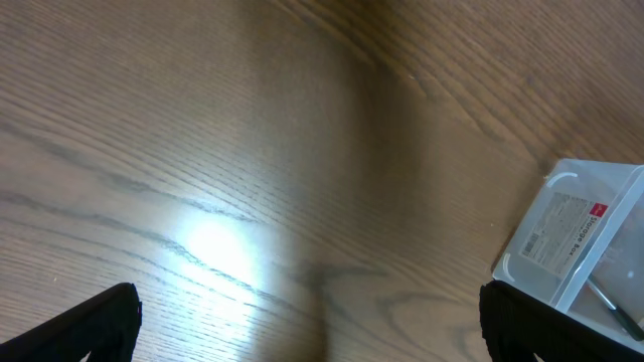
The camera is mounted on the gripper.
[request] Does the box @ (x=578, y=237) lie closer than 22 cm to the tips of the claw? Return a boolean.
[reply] False
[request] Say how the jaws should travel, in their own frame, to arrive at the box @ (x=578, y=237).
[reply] 24.2 cm right / 11.0 cm down / 18.3 cm forward
